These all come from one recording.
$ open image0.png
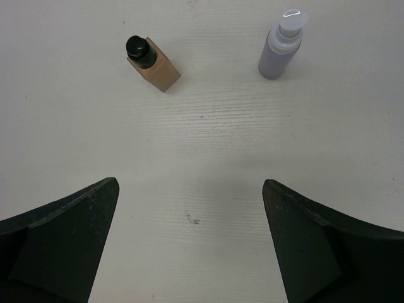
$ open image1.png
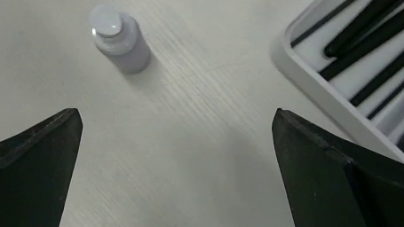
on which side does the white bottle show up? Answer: left
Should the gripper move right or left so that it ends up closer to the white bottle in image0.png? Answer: right
